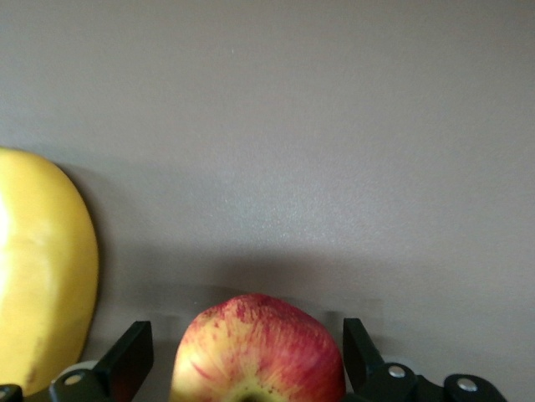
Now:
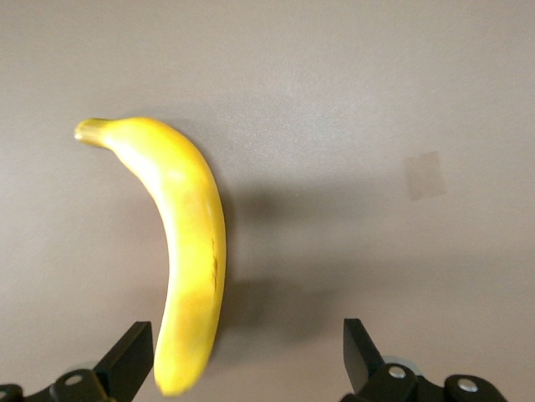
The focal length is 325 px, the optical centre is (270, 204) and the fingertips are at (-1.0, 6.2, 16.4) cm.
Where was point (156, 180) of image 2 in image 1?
[5, 235]
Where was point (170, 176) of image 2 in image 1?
[22, 233]
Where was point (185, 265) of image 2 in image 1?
out of view
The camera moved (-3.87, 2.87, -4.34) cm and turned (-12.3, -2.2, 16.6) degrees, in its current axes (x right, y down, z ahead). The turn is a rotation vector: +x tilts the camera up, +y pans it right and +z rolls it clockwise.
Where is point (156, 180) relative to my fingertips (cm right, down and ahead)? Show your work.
Match in image 1: (5, 235)
Lens distortion: small
With the camera's turn undone = (5, 235) rotated by (12.3, 2.2, -16.6) degrees = (39, 235)
Disparity in x = 39 − 156 = -117 px
Pixels from centre = 39 − 270 = -231 px
Depth = (focal length × move right − pixels from centre × move ahead) / disparity = (325 × (-3.87) − (-231) × (-4.34)) / (-117) = (-1257.75 − 1002.54) / (-117) = -2260.29 / (-117) = 19.3 cm
Right of the camera = (x − centre x) × depth / focal length = (156 − 270) × 19.3 / 325 = -6.8 cm
Down from the camera = (y − centre y) × depth / focal length = (180 − 204) × 19.3 / 325 = -1.4 cm
Offset = (right, down, depth) − fingertips = (-6.8, -1.4, 19.3) − (-1.0, 6.2, 16.4) = (-5.8, -7.6, 2.9) cm
Is that point where the fingertips would close? no
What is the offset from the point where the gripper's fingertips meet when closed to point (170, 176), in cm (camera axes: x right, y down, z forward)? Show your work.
Match in image 1: (22, 233)
Lens distortion: small
With the camera's turn undone = (22, 233) rotated by (12.3, 2.2, -16.6) degrees = (53, 229)
Disparity in x = 53 − 170 = -117 px
Pixels from centre = 53 − 270 = -217 px
Depth = (focal length × move right − pixels from centre × move ahead) / disparity = (325 × (-3.87) − (-217) × (-4.34)) / (-117) = (-1257.75 − 941.78) / (-117) = -2199.53 / (-117) = 18.8 cm
Right of the camera = (x − centre x) × depth / focal length = (170 − 270) × 18.8 / 325 = -5.8 cm
Down from the camera = (y − centre y) × depth / focal length = (176 − 204) × 18.8 / 325 = -1.6 cm
Offset = (right, down, depth) − fingertips = (-5.8, -1.6, 18.8) − (-1.0, 6.2, 16.4) = (-4.8, -7.8, 2.4) cm
Is that point where the fingertips would close? no
